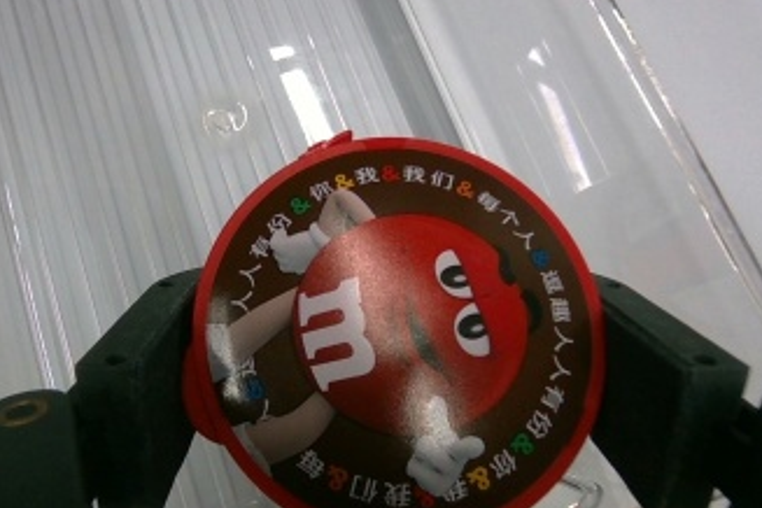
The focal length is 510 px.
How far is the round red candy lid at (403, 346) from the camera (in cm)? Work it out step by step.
Physical size ≈ 5.9 cm
Edge pixels: (249, 197), (549, 487)
Size in pixels = √((549 − 249)² + (487 − 197)²) = 417 px
Depth = focal length × physical size / size in pixels = 510 × 5.9 / 417 = 7.2 cm
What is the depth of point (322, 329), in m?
0.072
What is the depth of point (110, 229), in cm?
16.0
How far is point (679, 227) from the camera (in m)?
0.168
